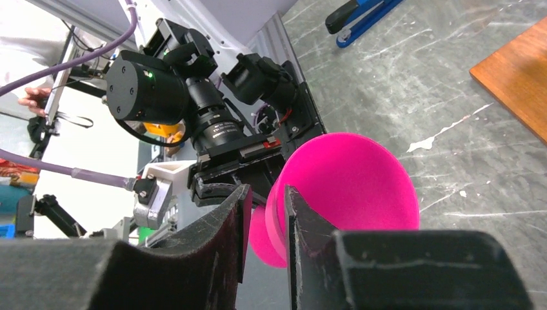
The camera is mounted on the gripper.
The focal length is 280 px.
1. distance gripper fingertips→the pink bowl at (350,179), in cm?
I'd put it at 4.4 centimeters.
